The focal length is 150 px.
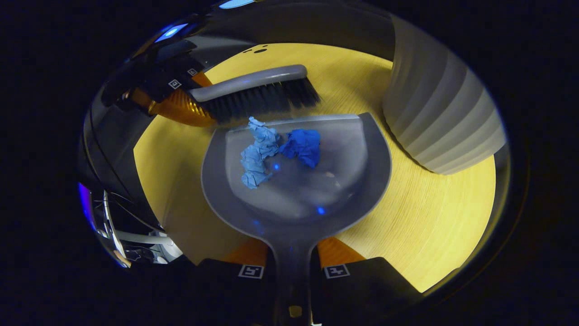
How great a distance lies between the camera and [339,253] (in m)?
0.083

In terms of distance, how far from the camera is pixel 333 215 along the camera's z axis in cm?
12.9

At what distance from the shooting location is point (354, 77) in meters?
0.214

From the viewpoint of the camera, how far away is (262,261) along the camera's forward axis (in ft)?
0.249

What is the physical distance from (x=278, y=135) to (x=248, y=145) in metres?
0.041

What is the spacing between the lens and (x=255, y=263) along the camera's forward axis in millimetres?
73

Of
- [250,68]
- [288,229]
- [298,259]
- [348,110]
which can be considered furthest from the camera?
[250,68]

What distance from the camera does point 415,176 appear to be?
0.133 m

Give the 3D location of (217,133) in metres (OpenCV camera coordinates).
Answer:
(-0.095, -0.049, 0.168)

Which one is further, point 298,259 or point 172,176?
point 172,176

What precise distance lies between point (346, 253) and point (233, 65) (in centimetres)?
53.0

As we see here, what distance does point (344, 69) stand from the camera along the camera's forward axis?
0.225 meters

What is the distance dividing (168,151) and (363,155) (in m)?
0.350

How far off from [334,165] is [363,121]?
0.074 meters

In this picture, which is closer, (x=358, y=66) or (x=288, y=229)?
(x=288, y=229)

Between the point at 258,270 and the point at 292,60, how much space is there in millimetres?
417

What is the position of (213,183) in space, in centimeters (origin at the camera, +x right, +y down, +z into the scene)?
(-8.5, 2.1, 14.3)

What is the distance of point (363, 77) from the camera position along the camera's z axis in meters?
0.212

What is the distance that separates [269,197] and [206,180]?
7.3cm

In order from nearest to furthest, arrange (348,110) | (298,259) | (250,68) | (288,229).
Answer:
(298,259), (288,229), (348,110), (250,68)

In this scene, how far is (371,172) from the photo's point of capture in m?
0.134

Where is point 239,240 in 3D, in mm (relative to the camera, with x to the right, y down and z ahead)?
(-63, 104, 150)

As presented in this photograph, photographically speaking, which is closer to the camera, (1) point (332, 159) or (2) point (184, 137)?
(1) point (332, 159)
